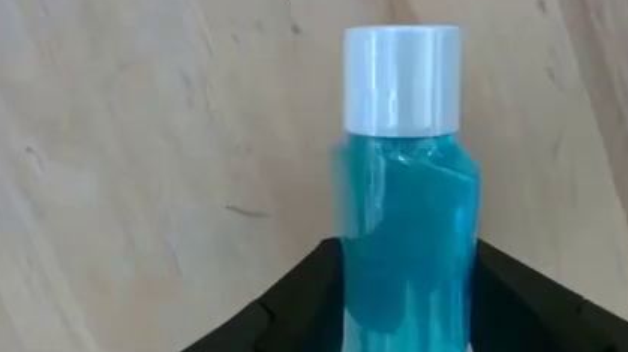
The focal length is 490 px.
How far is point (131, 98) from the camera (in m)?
0.141
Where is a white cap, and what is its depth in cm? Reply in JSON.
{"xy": [399, 77], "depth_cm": 9.1}
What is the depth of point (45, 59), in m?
0.141
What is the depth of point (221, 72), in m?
0.139
